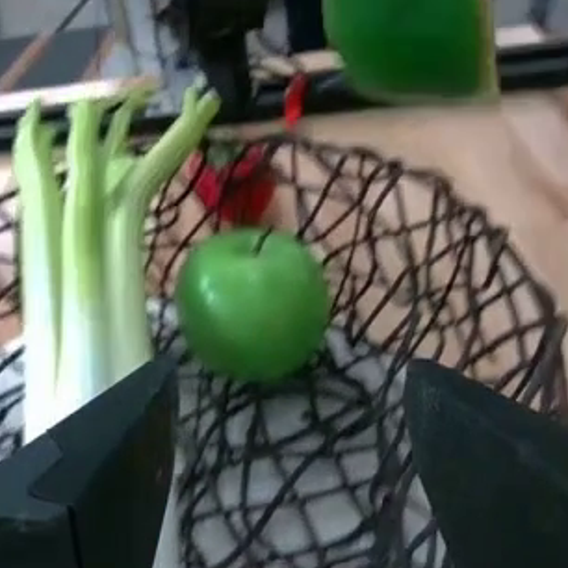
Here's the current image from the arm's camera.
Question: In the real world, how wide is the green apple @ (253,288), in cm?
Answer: 8 cm.

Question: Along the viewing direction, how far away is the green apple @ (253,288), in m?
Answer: 0.29 m.

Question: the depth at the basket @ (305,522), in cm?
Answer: 27 cm.

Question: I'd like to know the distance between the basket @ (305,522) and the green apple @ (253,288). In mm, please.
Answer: 108 mm.

